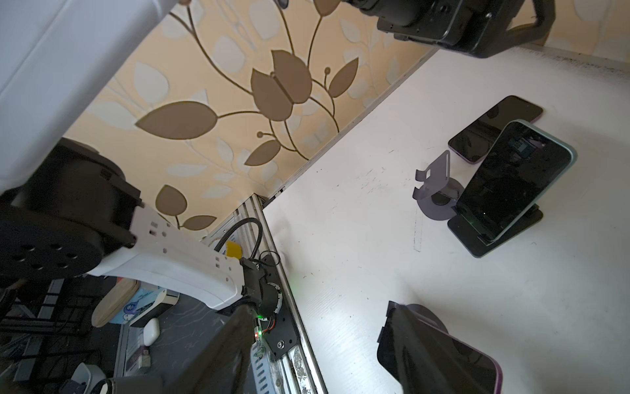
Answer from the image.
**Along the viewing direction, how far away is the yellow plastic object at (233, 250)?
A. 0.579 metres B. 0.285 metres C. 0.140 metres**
A

